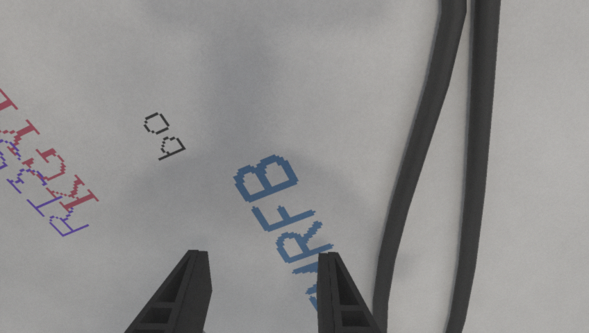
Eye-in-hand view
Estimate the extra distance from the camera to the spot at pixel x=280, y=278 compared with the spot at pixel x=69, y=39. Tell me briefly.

It's 0.04 metres deeper.

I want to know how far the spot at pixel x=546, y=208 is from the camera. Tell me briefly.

Estimated at 0.12 metres.

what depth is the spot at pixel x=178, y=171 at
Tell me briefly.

Estimated at 0.11 metres.

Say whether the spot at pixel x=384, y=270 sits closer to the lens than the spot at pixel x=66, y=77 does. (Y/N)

N.

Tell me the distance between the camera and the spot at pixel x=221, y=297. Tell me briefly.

Close to 0.14 metres.

